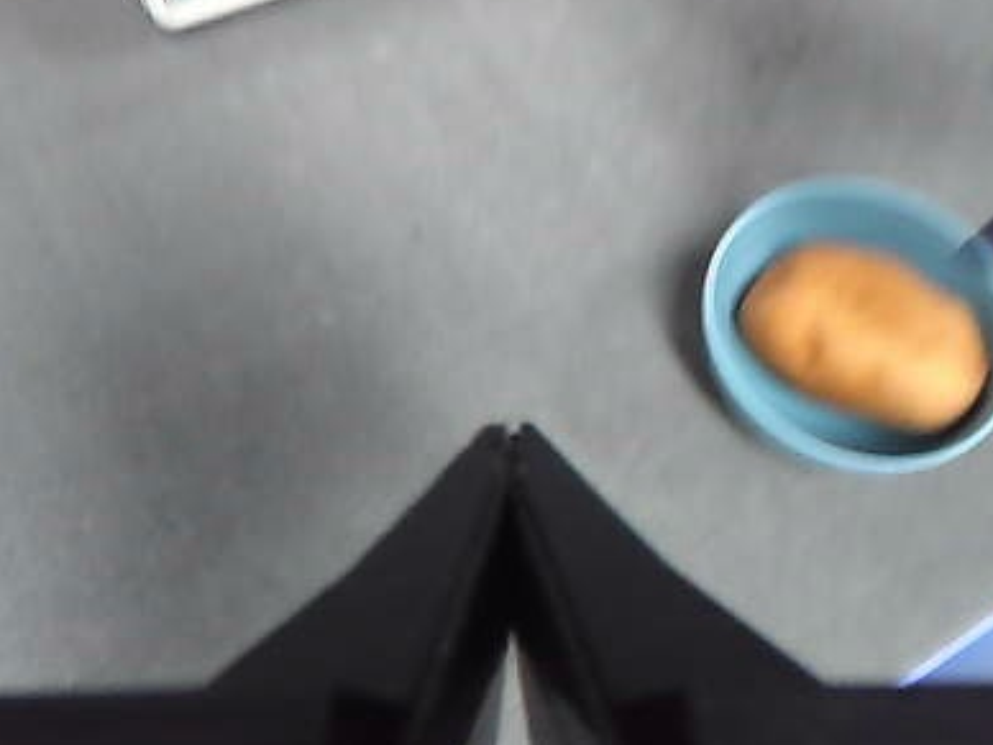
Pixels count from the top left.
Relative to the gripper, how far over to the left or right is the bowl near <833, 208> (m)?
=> right by 0.13 m
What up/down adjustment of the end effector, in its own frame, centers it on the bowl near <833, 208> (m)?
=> down by 0.09 m
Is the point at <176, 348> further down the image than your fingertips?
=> no
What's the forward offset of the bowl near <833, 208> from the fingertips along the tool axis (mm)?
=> about 350 mm
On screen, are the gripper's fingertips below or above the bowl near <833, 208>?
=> below
